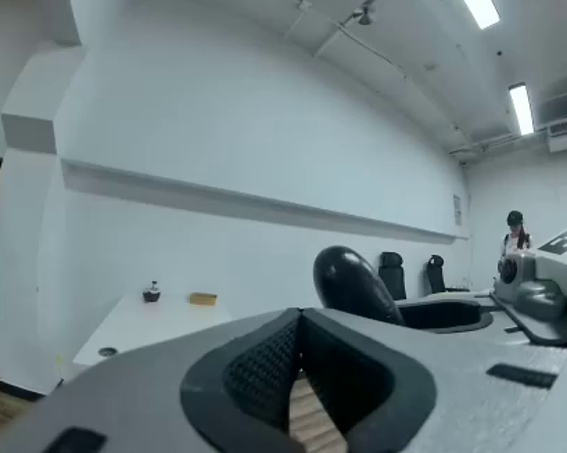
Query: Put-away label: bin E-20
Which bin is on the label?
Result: E-20
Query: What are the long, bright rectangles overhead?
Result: Ceiling lights
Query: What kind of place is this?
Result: A white-walled indoor room
Query: How distant is the spot at pixel 458,230 from the spot at pixel 336,81 in cm?
Result: roughly 358 cm
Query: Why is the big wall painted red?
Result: It isn't red; it's white.
